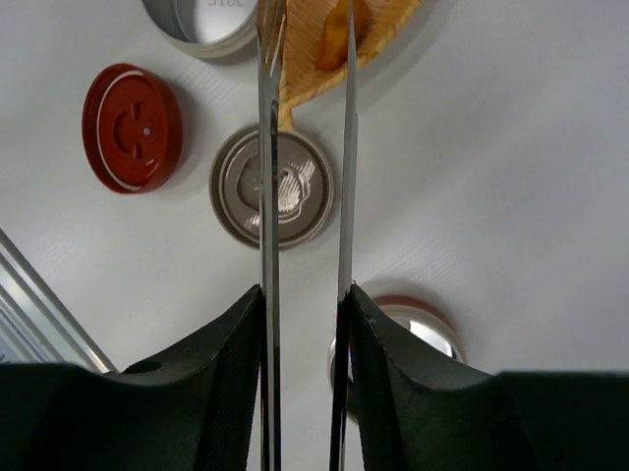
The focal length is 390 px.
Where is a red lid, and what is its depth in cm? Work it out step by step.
Location: (132, 115)
Opposite edges: (132, 66), (132, 191)
Apparent size = 191 - 66 = 125 px
Real size ≈ 11.4 cm
Depth = focal length · real size / apparent size = 390 · 11.4 / 125 = 35.6 cm
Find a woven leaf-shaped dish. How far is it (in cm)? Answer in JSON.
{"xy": [305, 82], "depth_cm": 30.7}
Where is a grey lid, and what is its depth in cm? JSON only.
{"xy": [307, 185], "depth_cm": 34.6}
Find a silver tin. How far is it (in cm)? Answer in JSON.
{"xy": [206, 28], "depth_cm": 34.3}
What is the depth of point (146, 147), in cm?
35.7
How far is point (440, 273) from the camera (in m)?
0.340
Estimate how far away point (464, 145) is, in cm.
32.0
